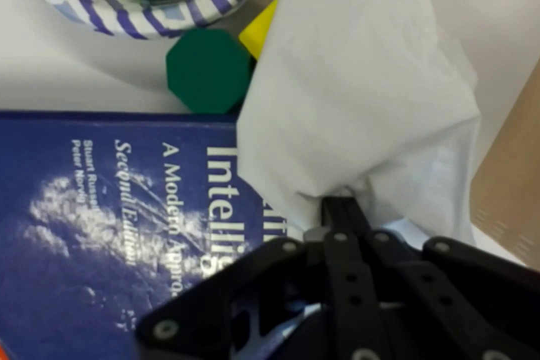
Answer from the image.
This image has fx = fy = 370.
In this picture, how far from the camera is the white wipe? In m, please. approx. 0.148m
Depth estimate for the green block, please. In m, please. approx. 0.163m
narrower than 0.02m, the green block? no
